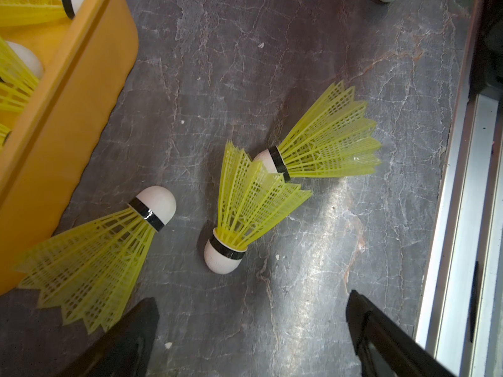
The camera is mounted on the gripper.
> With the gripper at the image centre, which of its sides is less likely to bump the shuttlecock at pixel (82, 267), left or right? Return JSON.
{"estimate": "right"}
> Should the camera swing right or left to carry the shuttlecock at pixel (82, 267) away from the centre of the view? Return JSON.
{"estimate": "right"}
